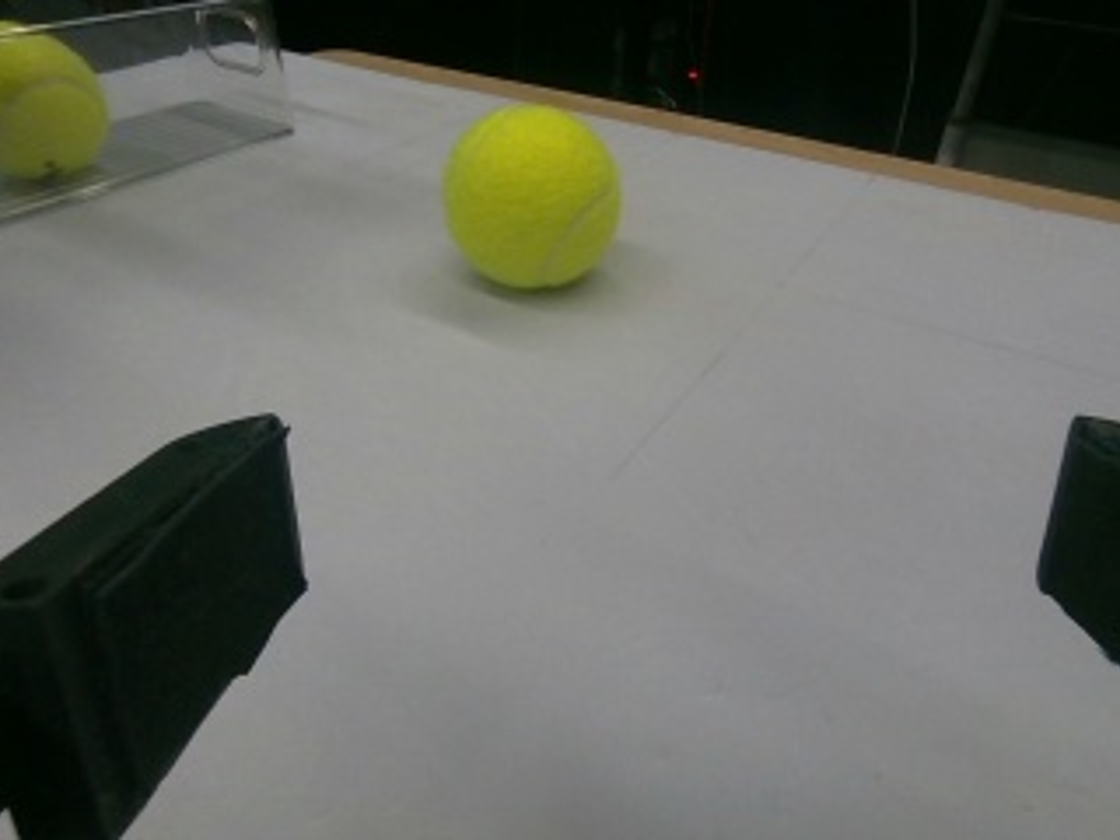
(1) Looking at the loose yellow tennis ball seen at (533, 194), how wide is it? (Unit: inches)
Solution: roughly 2.5 inches
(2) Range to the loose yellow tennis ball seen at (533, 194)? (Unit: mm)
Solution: Roughly 254 millimetres from the viewpoint.
